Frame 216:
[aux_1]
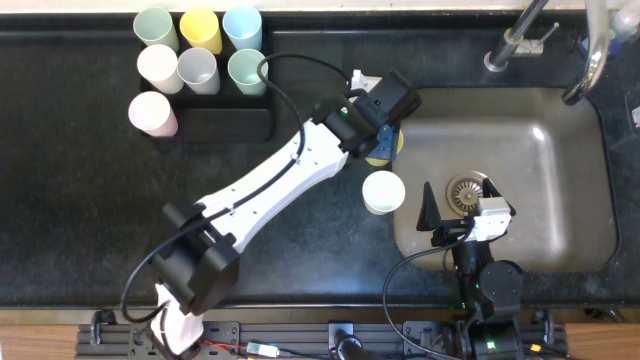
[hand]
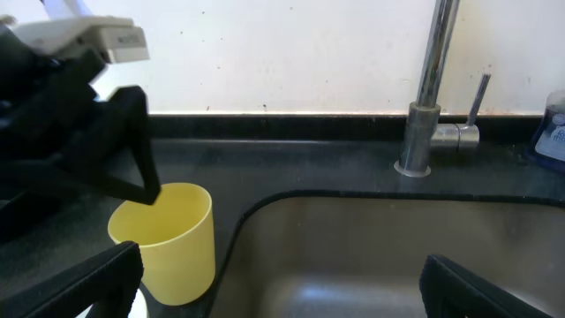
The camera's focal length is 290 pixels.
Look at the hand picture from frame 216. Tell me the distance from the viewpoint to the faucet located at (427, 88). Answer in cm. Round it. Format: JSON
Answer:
{"answer_cm": 35}
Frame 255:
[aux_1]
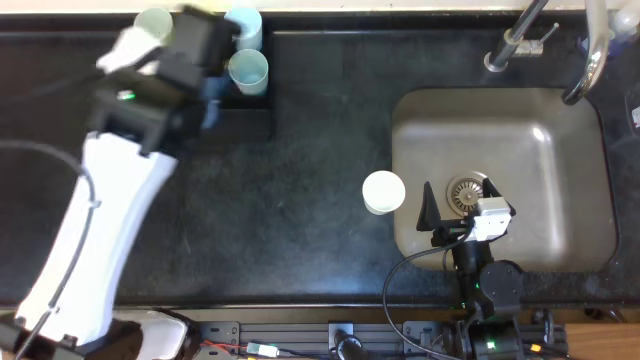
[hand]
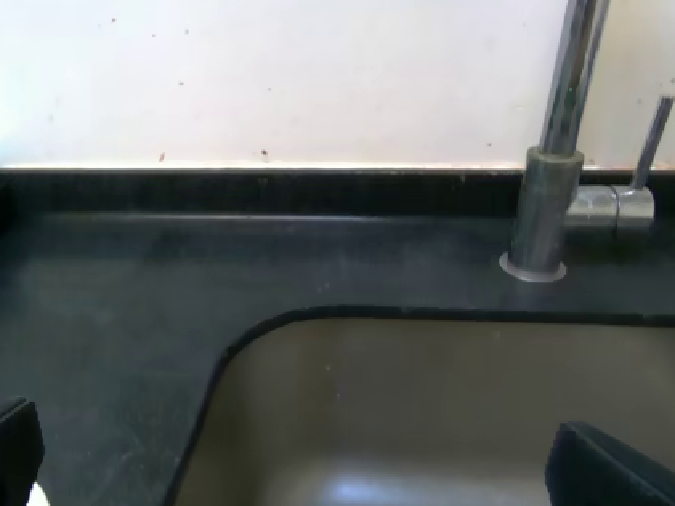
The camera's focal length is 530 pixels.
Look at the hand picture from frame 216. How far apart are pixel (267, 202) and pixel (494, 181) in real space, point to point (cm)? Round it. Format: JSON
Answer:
{"answer_cm": 30}
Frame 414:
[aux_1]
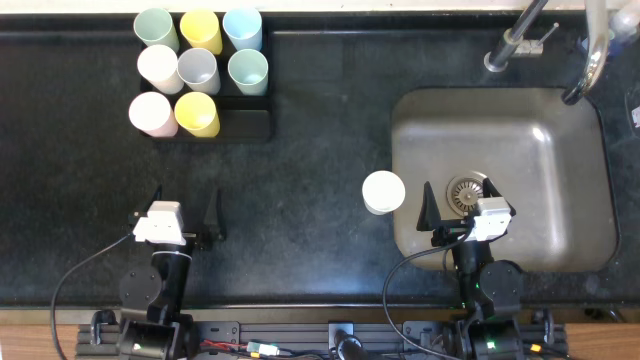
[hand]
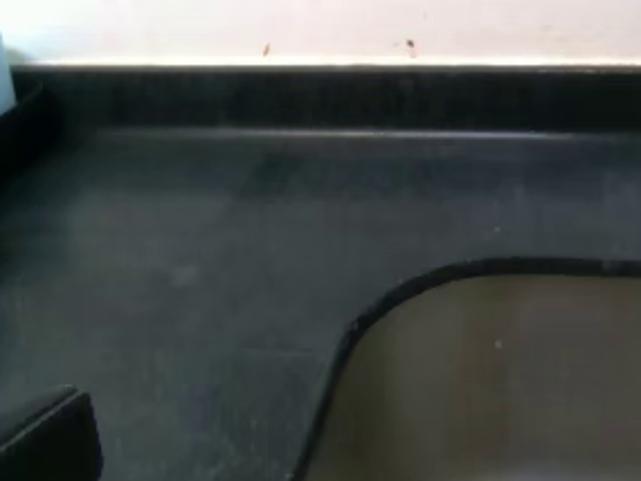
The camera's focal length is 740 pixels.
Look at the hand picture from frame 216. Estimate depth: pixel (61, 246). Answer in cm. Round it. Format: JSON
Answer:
{"answer_cm": 31}
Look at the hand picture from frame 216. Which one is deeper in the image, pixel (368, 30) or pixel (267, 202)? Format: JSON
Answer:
{"answer": "pixel (368, 30)"}
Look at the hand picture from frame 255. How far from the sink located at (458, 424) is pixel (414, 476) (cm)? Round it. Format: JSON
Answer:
{"answer_cm": 5}
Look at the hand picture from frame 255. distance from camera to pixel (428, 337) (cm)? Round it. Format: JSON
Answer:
{"answer_cm": 38}
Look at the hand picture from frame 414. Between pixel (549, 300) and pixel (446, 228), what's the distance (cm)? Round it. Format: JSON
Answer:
{"answer_cm": 7}
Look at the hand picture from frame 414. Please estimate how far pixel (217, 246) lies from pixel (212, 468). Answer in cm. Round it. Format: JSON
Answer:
{"answer_cm": 15}
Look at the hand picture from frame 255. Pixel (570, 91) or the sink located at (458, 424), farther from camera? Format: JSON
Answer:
{"answer": "sink located at (458, 424)"}
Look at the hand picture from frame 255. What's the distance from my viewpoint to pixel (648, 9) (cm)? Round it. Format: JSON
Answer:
{"answer_cm": 43}
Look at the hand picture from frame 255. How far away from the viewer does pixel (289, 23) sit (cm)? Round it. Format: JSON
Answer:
{"answer_cm": 43}
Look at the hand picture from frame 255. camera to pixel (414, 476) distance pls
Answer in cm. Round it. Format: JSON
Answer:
{"answer_cm": 38}
